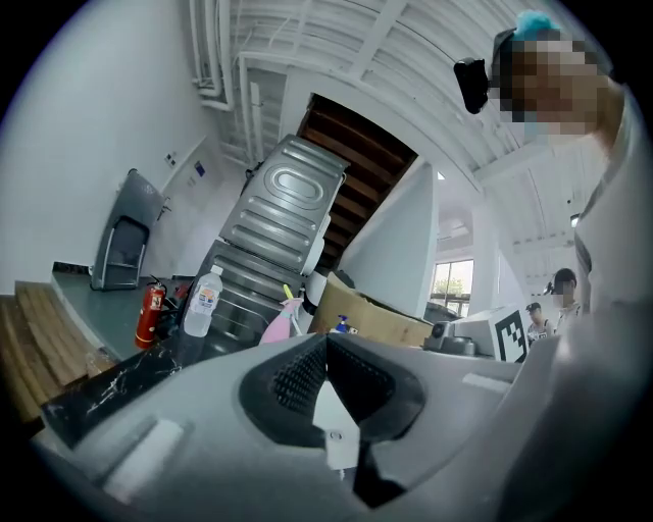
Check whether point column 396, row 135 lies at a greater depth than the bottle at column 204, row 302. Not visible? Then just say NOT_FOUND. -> Yep.
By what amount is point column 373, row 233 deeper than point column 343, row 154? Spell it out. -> Fifty-two centimetres.
